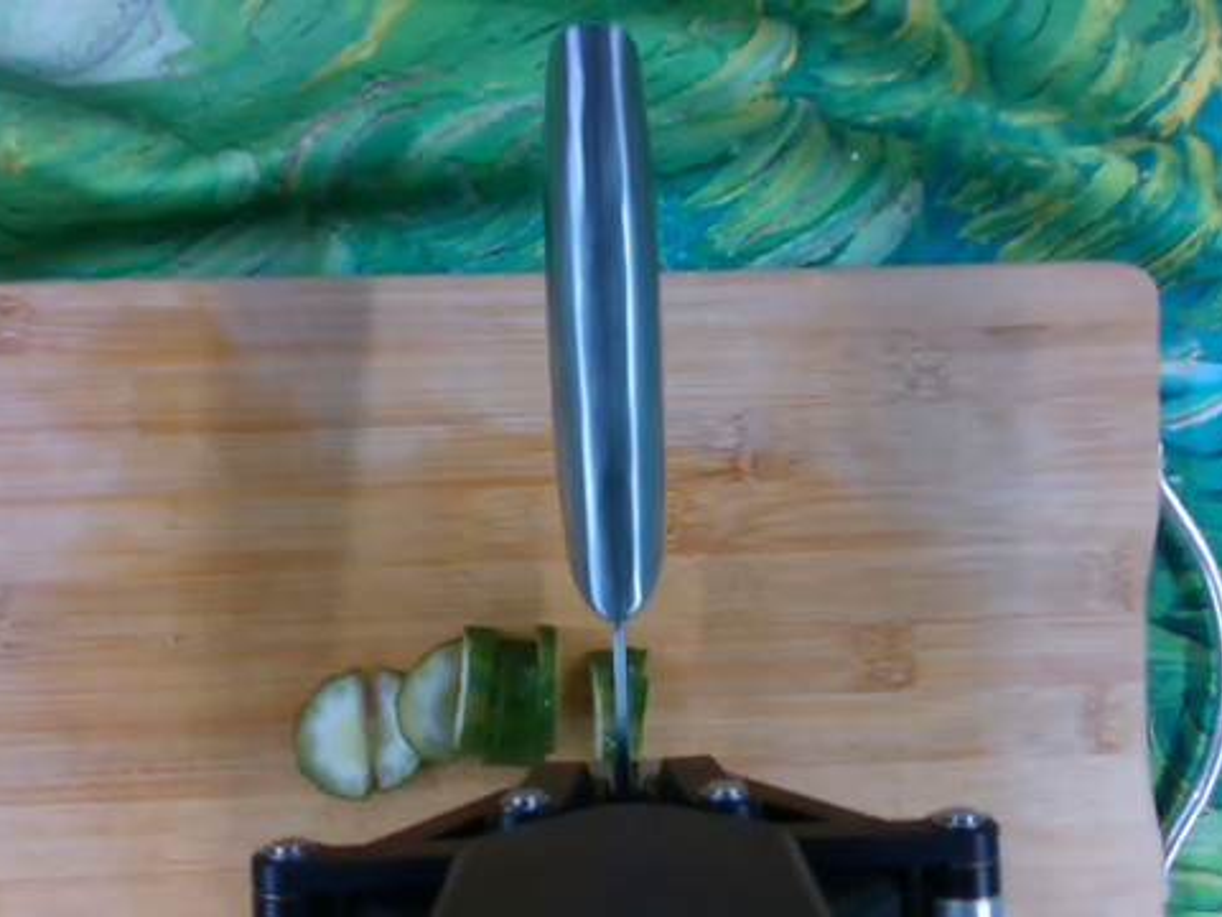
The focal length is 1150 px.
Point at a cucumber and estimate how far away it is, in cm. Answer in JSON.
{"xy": [431, 691], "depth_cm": 30.9}
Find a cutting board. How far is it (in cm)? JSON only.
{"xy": [238, 457], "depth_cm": 31.0}
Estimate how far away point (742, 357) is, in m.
0.32
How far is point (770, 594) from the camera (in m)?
0.32
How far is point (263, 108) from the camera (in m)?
0.30
